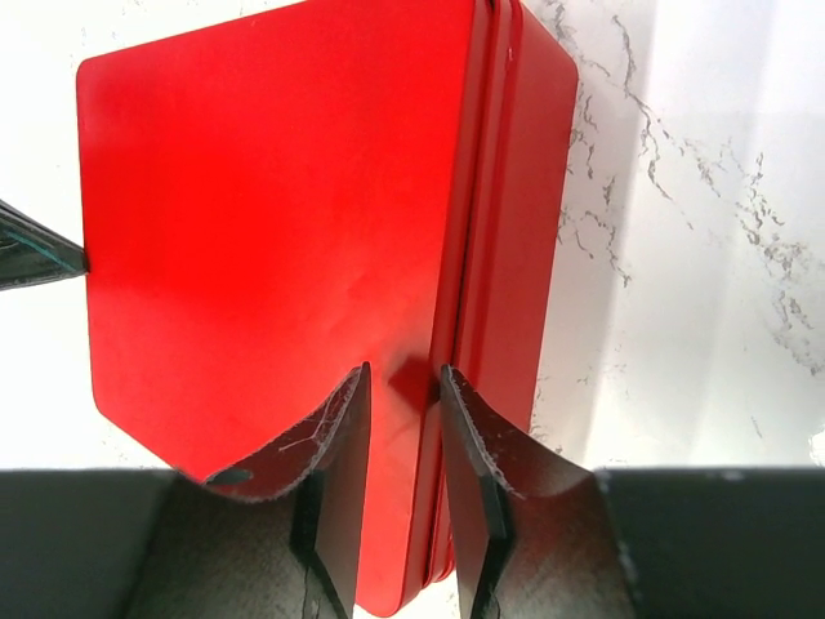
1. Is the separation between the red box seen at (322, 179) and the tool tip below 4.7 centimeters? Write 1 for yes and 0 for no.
0
